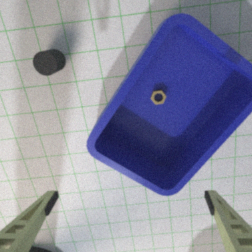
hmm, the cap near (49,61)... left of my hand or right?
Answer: Left
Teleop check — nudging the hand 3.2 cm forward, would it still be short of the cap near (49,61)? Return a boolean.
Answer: True
